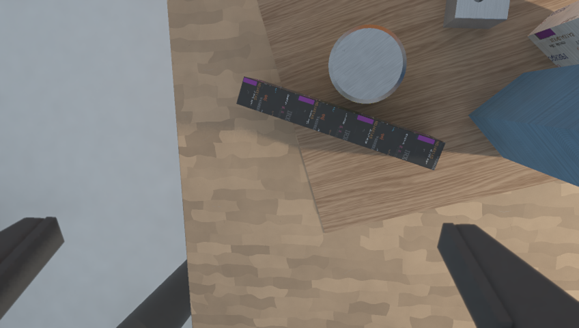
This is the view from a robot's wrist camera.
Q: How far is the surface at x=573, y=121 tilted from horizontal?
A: About 90°
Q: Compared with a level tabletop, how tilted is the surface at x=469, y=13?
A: About 0°
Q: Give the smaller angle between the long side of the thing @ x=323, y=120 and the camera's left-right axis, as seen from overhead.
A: About 18°
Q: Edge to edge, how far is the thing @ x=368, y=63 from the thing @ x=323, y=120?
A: About 0.01 m
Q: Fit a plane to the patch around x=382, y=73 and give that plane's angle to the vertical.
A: About 90°
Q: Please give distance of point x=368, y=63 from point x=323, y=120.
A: About 0.08 m
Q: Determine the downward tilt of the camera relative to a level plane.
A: About 77°
